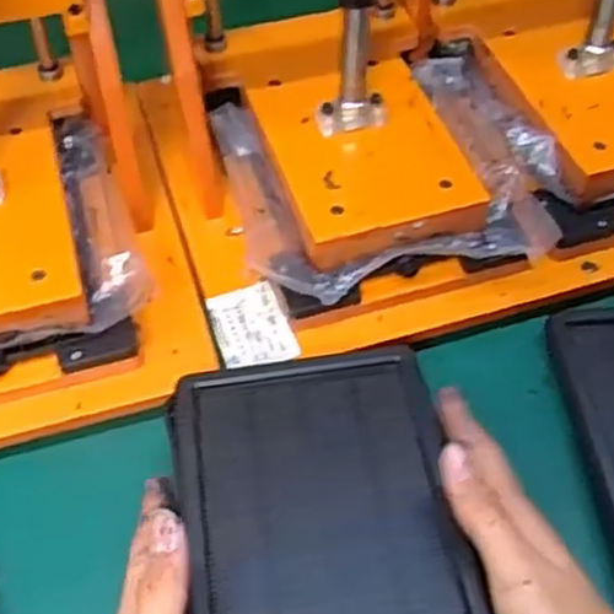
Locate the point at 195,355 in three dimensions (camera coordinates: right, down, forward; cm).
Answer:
(-6.0, 2.6, 46.4)

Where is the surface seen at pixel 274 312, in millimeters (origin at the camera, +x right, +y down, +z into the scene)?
(-18, 3, 482)

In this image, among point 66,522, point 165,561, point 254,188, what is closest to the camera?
point 165,561

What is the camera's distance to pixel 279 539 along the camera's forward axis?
0.365 metres

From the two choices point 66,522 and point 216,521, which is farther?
point 66,522

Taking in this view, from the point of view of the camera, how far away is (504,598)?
0.321 meters

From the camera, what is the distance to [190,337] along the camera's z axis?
1.545ft

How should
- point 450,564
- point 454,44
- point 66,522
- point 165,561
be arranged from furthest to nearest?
point 454,44, point 66,522, point 450,564, point 165,561

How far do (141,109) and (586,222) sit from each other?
297 mm

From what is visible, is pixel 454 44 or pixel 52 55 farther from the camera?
pixel 454 44

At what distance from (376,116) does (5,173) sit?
0.214m

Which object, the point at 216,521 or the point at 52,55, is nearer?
the point at 216,521

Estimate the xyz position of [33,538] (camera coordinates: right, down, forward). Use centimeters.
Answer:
(-14.1, 11.9, 44.9)

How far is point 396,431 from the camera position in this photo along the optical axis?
1.316 feet

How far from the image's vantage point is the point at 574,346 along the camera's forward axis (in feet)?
1.528

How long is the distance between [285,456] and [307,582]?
0.198 feet

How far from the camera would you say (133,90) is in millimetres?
598

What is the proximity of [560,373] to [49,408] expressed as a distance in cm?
27.0

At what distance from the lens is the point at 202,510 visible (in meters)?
0.372

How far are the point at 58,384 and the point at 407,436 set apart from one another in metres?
0.184

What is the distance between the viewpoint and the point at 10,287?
0.438 metres

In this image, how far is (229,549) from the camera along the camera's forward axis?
36.1 centimetres

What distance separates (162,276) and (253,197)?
0.075 meters
